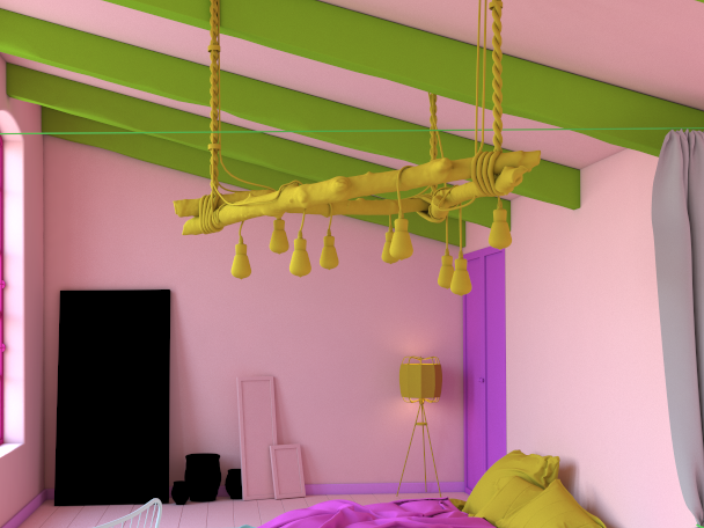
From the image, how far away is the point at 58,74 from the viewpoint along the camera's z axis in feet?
29.3

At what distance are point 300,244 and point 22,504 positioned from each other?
5949 mm

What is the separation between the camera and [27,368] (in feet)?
31.9

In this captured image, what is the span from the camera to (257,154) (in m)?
9.18

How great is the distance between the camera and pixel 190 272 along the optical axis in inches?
428

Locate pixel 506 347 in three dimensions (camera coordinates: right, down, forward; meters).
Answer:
(1.42, 0.78, 9.52)

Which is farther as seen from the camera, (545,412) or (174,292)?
(174,292)

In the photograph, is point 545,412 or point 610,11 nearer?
point 610,11

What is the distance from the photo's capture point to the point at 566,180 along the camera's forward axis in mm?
7607

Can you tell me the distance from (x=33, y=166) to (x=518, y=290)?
4.90 metres

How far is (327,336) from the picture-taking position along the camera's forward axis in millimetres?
11024

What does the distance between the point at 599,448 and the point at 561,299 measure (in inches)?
51.9

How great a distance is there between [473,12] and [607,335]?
2870 millimetres

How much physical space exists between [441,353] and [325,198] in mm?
6813

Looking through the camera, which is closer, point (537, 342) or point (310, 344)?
point (537, 342)

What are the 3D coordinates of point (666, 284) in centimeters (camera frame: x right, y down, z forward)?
(161, 11, 536)

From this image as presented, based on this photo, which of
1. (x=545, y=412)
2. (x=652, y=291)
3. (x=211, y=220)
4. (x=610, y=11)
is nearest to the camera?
(x=610, y=11)

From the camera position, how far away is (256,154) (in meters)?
9.18

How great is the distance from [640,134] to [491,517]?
3117 millimetres

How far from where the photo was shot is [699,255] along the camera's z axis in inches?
209

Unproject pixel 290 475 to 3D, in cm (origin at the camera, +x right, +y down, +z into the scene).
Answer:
(-65, 223, 1070)

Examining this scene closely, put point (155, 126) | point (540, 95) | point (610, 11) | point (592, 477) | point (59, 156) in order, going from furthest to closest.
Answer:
point (59, 156)
point (155, 126)
point (592, 477)
point (540, 95)
point (610, 11)

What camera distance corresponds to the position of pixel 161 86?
23.9ft
